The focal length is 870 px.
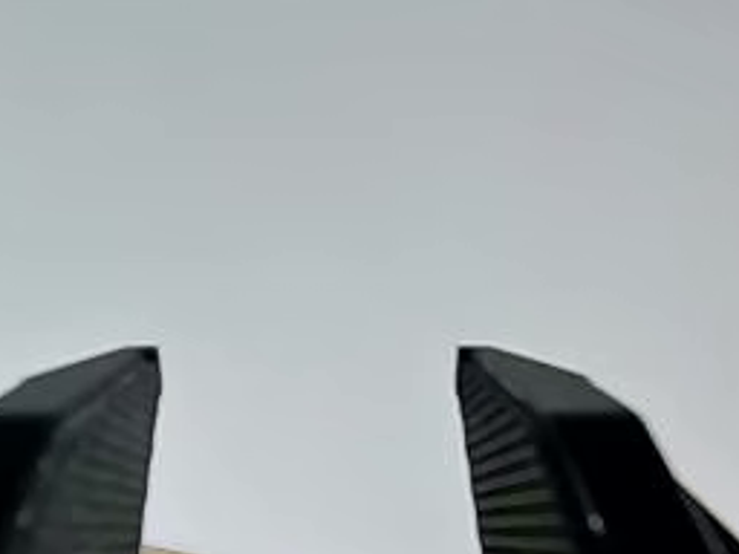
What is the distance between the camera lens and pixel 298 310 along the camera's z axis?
0.631 metres

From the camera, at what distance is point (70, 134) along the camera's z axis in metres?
0.587

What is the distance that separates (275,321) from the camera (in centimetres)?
62.7

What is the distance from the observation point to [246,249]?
62.0cm

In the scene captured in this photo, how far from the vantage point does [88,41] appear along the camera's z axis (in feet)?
1.935

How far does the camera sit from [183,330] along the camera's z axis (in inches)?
24.09

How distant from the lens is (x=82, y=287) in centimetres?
59.4

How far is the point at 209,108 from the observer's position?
610mm

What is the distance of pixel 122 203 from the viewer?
598 millimetres
